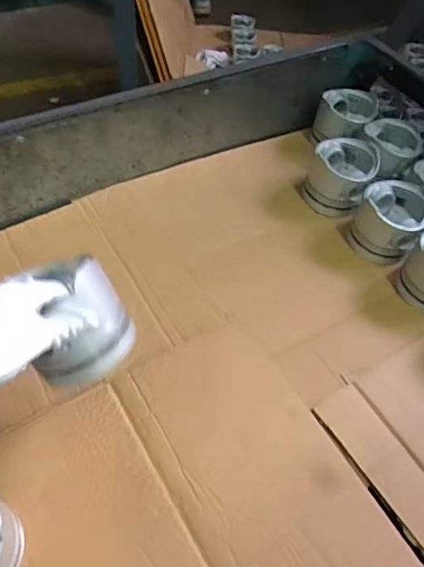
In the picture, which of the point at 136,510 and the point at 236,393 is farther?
the point at 236,393

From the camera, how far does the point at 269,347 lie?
663 millimetres

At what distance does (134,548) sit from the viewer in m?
0.511

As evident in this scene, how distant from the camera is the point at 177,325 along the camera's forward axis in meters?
0.661

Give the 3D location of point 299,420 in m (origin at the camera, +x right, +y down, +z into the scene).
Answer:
(0.108, 0.169, 0.605)

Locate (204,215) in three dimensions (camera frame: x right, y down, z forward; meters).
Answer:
(-0.012, -0.110, 0.794)

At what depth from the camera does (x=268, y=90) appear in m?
0.849

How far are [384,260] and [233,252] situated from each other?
23.7cm

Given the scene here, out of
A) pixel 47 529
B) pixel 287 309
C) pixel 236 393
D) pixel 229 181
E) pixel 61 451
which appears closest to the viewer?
pixel 47 529

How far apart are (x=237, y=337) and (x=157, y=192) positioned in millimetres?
294

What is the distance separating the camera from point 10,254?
0.729 meters

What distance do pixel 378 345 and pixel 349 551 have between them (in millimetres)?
266

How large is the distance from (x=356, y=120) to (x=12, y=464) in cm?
76.3

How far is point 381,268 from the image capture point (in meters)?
0.770

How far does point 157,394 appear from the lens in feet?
1.954

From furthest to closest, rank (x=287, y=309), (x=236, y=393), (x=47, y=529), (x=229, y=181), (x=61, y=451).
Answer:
(x=229, y=181), (x=287, y=309), (x=236, y=393), (x=61, y=451), (x=47, y=529)

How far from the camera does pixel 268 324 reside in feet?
2.248

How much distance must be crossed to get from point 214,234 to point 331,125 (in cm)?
32.4

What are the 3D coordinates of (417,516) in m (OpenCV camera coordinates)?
(0.233, 0.265, 0.554)

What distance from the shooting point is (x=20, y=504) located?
0.521 meters

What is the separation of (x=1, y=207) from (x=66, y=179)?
0.343 ft

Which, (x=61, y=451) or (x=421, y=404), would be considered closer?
(x=61, y=451)
